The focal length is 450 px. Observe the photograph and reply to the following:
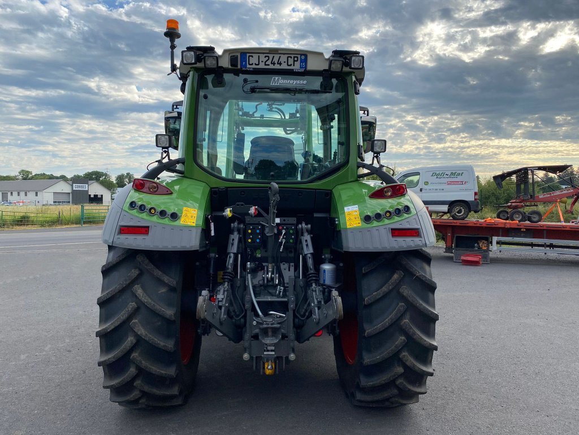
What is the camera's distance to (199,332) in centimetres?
350

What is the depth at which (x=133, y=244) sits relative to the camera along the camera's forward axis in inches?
119

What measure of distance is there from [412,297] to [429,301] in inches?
6.7

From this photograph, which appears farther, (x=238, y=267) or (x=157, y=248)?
(x=238, y=267)

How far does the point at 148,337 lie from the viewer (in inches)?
117

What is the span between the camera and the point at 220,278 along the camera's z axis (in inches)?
150

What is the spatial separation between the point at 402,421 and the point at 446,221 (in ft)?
33.5

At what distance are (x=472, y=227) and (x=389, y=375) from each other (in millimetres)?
10533

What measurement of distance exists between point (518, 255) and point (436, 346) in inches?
492

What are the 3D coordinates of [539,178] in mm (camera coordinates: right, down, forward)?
(9831, -1548, 17547)

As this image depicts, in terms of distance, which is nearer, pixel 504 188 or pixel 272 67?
pixel 272 67

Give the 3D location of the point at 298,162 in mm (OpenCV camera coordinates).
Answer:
(77, -483, 3900)

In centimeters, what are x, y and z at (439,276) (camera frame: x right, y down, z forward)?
(338, 132, 1006)

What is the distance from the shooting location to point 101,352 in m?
3.06

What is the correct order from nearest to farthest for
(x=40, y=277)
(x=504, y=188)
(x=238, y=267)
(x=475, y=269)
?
1. (x=238, y=267)
2. (x=40, y=277)
3. (x=475, y=269)
4. (x=504, y=188)

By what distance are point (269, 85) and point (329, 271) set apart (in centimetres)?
166

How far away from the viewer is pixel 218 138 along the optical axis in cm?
387

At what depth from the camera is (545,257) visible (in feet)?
44.5

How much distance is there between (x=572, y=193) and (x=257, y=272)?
15.7 meters

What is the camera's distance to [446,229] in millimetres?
12742

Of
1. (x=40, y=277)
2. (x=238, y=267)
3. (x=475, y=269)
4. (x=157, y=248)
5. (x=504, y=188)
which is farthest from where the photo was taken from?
(x=504, y=188)

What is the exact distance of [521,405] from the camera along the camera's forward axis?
355cm
